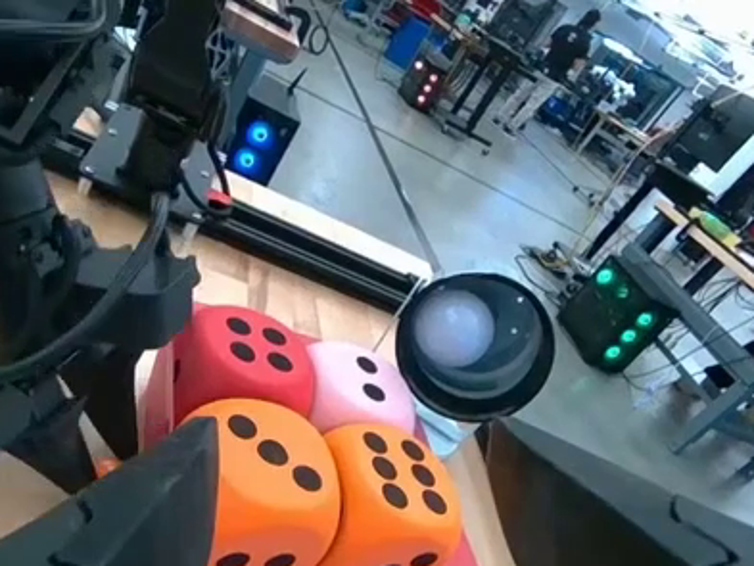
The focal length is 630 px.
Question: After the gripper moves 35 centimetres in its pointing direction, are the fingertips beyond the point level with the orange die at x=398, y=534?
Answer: Yes

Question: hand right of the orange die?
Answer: No

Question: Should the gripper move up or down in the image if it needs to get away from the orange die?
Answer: Up

